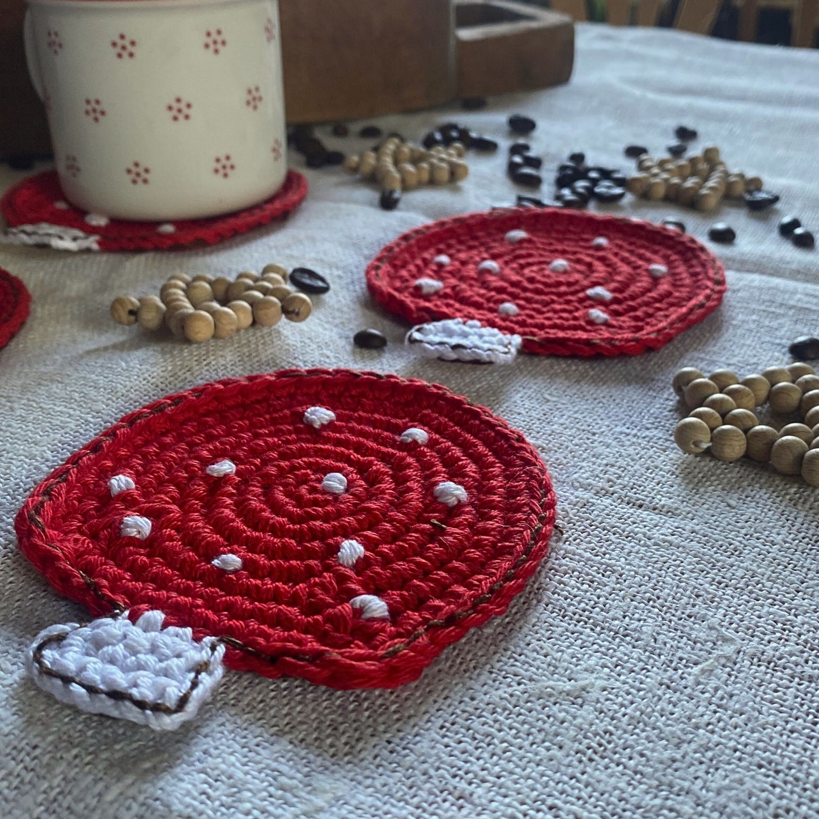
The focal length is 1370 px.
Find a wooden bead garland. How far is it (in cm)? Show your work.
Position in the image: (213, 304)
Endpoints: (110, 314), (307, 299)
Apparent size = √((307 − 110)² + (314 − 299)²) = 198 px
True size ≈ 5.3 cm
Distance = focal length × true size / apparent size = 1370 × 5.3 / 198 = 36.7 cm
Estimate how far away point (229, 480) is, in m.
0.31
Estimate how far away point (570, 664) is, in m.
0.27
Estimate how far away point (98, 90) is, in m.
0.39
